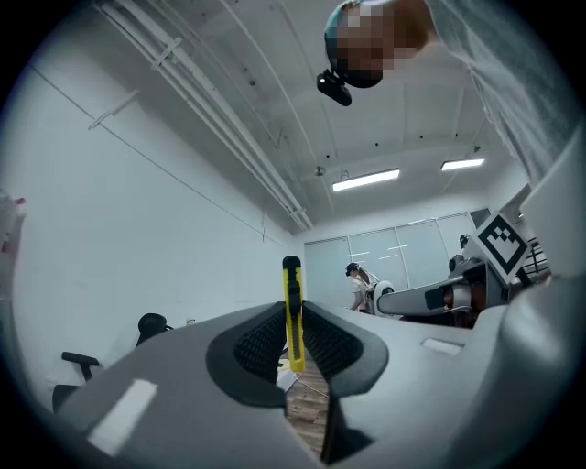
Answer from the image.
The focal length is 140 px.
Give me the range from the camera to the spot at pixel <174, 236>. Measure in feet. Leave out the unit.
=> 3.2
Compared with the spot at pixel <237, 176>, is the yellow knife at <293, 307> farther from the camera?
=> No.
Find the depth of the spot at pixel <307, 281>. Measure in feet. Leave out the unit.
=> 10.2
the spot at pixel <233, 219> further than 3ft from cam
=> Yes.
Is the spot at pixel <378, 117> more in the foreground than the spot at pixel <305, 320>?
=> No.
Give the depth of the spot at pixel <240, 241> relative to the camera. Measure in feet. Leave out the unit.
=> 5.9
